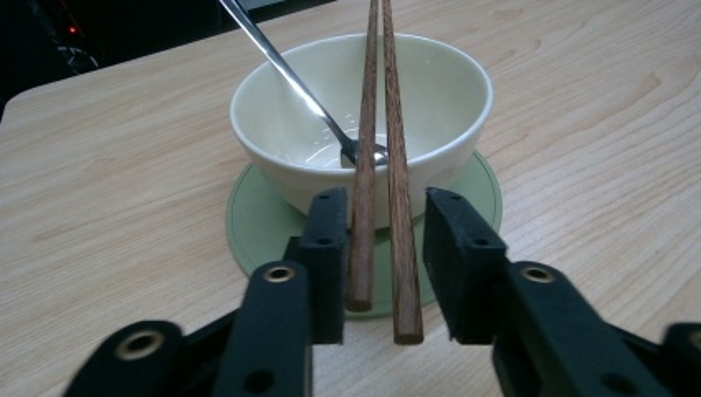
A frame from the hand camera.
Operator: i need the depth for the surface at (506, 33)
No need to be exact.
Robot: Approximately 35 cm.
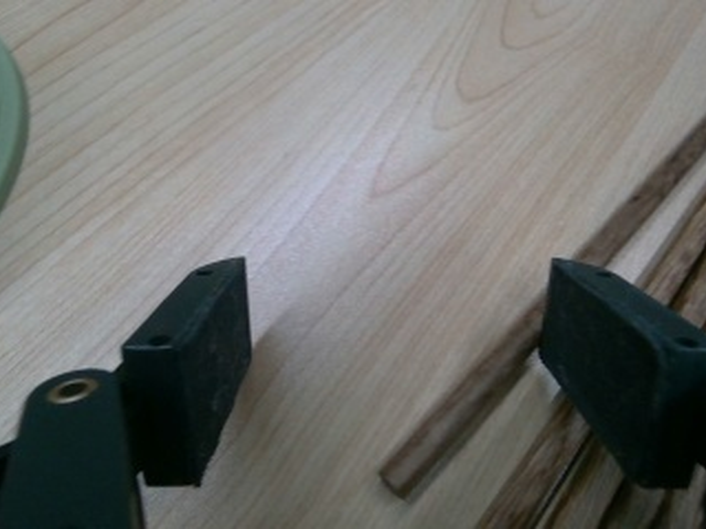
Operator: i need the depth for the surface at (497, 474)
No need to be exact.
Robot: Approximately 10 cm.
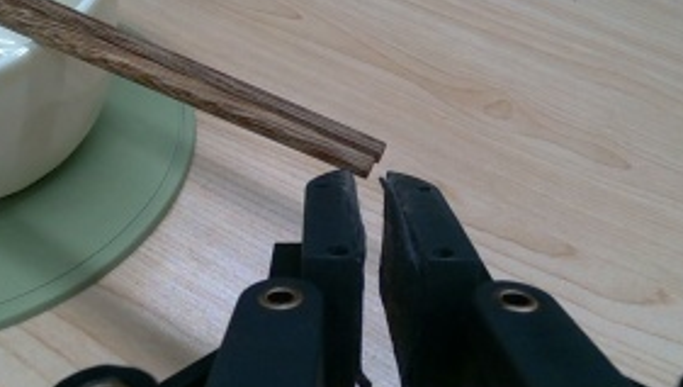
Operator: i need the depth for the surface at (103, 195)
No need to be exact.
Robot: Approximately 17 cm.
